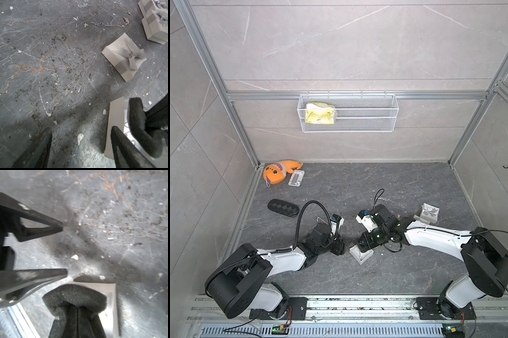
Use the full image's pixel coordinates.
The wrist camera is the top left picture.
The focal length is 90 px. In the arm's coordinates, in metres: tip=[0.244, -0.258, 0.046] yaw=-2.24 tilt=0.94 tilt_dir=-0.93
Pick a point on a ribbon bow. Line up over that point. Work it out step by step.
Ribbon bow: at (132, 57)
Where the gripper would land: (72, 131)
Error right in the image ~ 0.101 m
Error up in the image ~ 0.114 m
Image right, in the arm's axes = (cos(yaw), sin(yaw)) = (cos(-2.24), sin(-2.24)) = (-0.620, -0.784)
Image up, in the arm's axes = (-sin(yaw), cos(yaw)) = (0.784, -0.620)
Move = error right * image right + error up * image up = 0.101 * (-0.620, -0.784) + 0.114 * (0.784, -0.620) = (0.027, -0.150) m
Target = tip + move = (0.244, -0.258) + (0.027, -0.150) = (0.271, -0.408) m
Distance to move = sqrt(0.027**2 + (-0.150)**2) = 0.152 m
Lined up before moving (within 0.02 m)? 0.152 >= 0.02, so no
